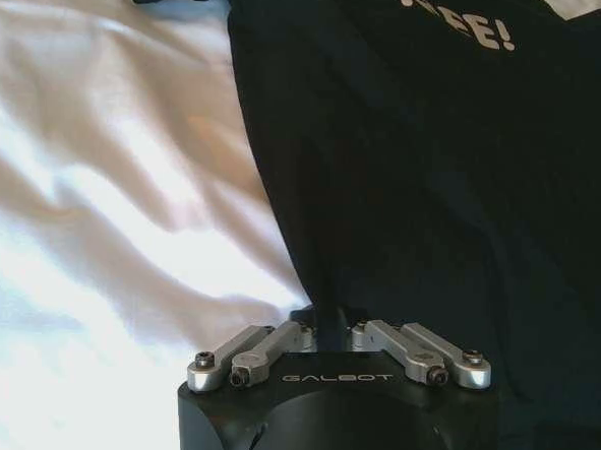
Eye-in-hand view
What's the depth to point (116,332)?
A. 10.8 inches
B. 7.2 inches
B.
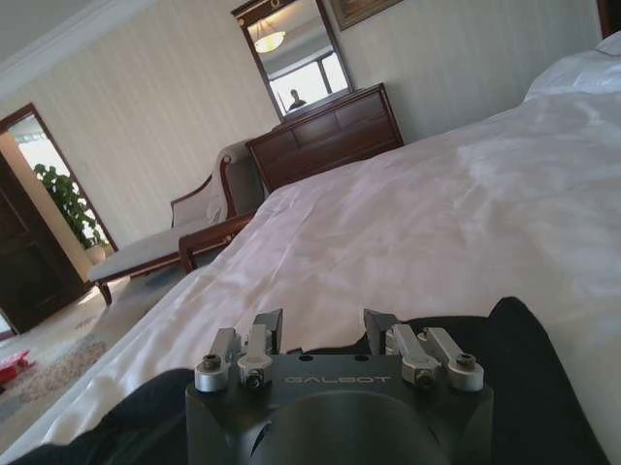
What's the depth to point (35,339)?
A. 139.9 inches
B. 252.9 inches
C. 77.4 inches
A.
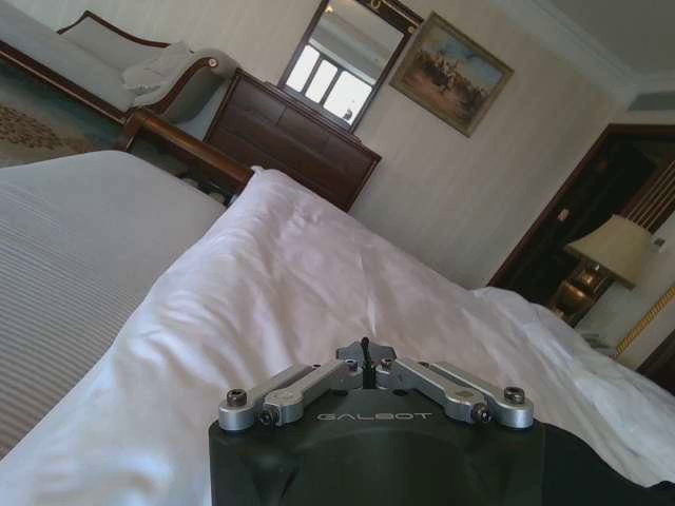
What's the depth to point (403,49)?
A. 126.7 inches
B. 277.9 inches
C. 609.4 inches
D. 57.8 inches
A.
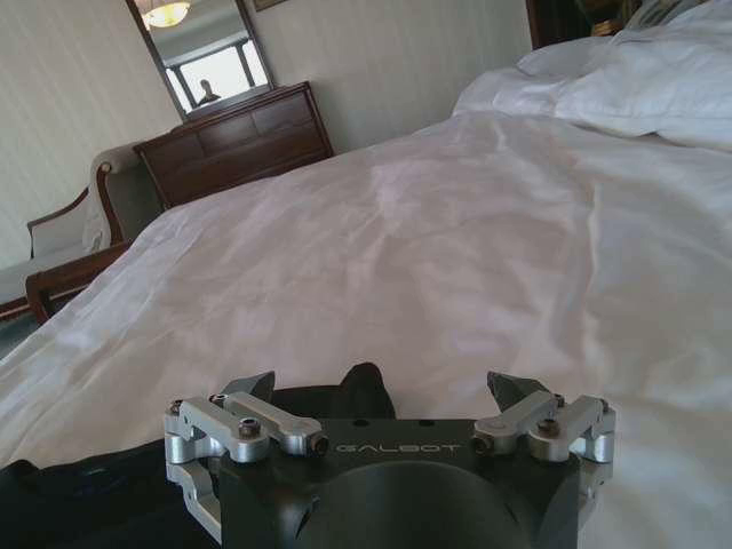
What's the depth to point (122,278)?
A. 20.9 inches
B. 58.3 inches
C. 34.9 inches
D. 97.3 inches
C.
